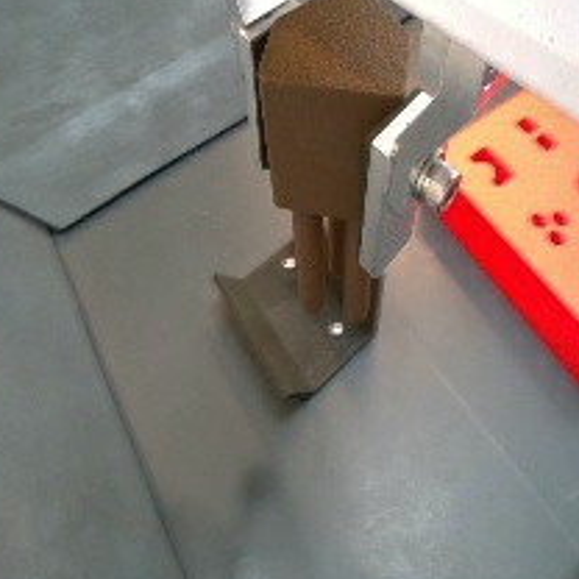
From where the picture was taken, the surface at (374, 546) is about 0.34 m away.
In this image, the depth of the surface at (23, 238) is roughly 0.47 m.
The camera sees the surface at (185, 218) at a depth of 0.50 m.
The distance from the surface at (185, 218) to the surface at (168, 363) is 0.14 m.
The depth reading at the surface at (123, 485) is 0.35 m.
